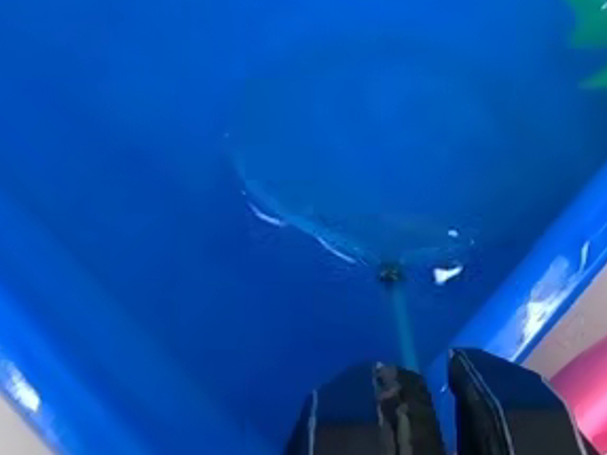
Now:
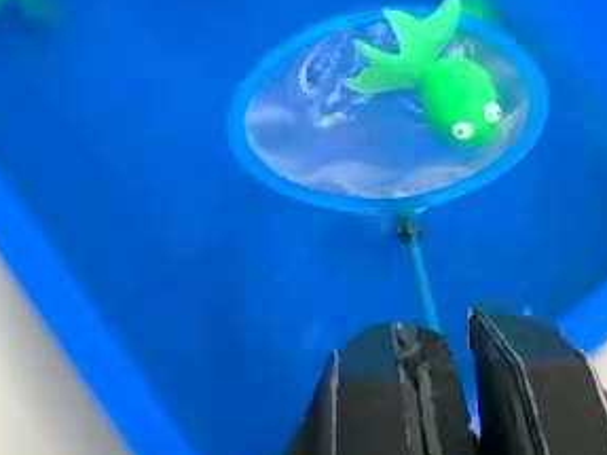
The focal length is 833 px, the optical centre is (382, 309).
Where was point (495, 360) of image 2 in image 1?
on the gripper
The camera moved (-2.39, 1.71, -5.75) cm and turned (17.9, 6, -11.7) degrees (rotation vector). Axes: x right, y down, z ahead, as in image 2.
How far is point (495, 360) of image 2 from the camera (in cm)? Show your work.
In image 1: it moves with the camera, so can't triangulate
Depth by eye: about 7.6 cm
